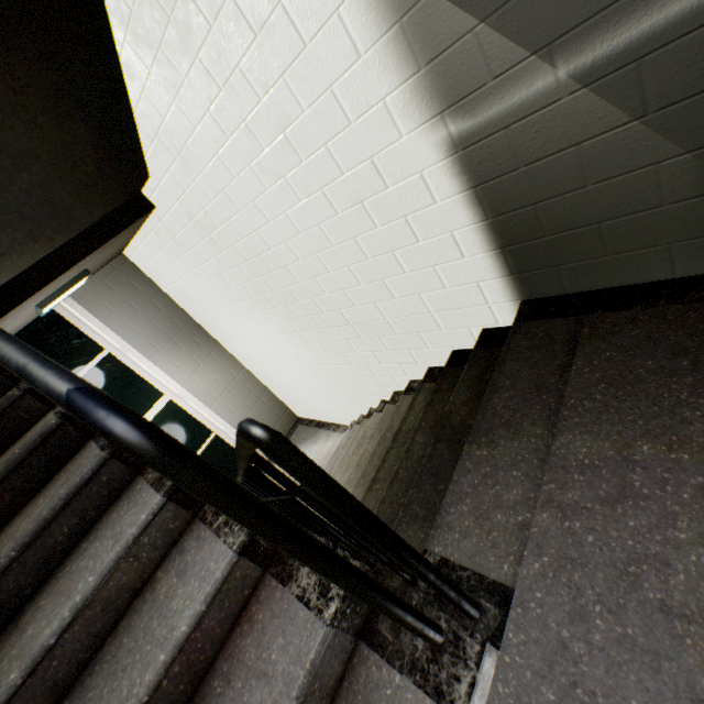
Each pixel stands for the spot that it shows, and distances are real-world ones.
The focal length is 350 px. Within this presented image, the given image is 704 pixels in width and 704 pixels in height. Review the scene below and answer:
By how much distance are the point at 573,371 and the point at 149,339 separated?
15.0 ft

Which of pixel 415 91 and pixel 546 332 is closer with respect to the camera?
pixel 415 91

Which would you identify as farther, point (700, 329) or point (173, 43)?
point (173, 43)

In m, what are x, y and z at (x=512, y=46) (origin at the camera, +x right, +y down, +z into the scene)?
(0.53, -1.01, 1.17)

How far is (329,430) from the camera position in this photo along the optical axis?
5.08m

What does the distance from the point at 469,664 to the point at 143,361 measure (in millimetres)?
4566

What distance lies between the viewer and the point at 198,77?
1.87m

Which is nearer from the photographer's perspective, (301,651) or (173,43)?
(301,651)

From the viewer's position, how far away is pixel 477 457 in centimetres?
140

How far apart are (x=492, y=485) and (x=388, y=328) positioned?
1587 millimetres

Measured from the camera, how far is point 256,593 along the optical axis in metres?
1.11

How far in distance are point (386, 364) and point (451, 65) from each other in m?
2.18

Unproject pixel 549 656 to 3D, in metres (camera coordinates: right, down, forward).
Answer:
(0.50, 0.77, 0.89)

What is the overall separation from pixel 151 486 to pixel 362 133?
174 centimetres

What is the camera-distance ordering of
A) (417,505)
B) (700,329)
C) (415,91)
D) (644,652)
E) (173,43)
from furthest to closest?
1. (173,43)
2. (417,505)
3. (415,91)
4. (700,329)
5. (644,652)

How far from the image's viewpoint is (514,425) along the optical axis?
55.3 inches

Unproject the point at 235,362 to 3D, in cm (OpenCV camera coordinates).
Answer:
(-170, 15, 515)

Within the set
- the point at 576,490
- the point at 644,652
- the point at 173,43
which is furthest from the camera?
the point at 173,43

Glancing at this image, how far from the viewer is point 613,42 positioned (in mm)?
1050

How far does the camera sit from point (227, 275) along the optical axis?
11.1 ft

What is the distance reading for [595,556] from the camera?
976mm

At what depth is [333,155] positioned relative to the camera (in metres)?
1.81

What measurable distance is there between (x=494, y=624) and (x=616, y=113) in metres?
1.64
